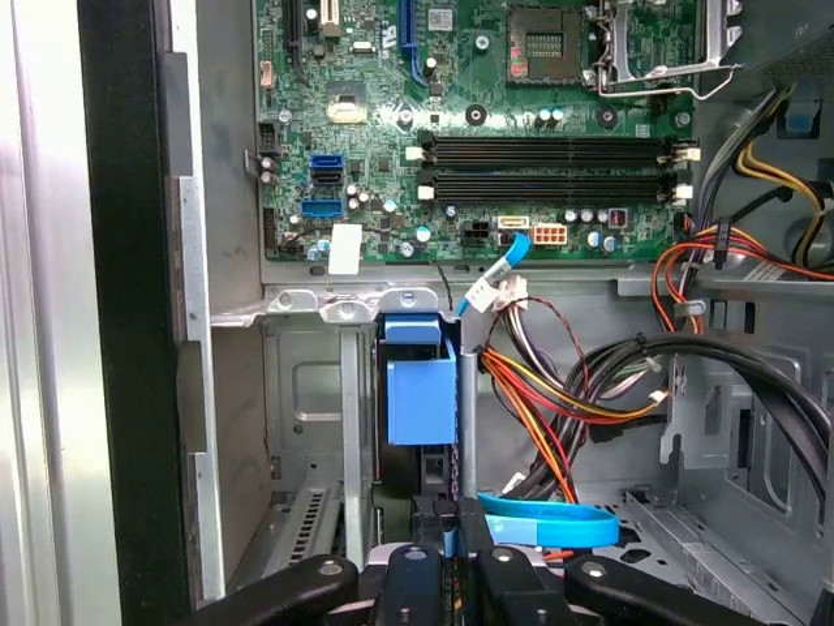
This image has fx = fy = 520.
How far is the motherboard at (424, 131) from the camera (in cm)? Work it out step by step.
Physical span ~ 24.3 cm
Opposite edges: (257, 131), (690, 131)
Span in pixels = 690 - 257 = 433 px
Depth = focal length * physical span / span in pixels = 520 * 24.3 / 433 = 29.2 cm
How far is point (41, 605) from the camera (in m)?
0.32
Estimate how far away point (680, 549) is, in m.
0.25
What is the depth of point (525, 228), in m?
0.29
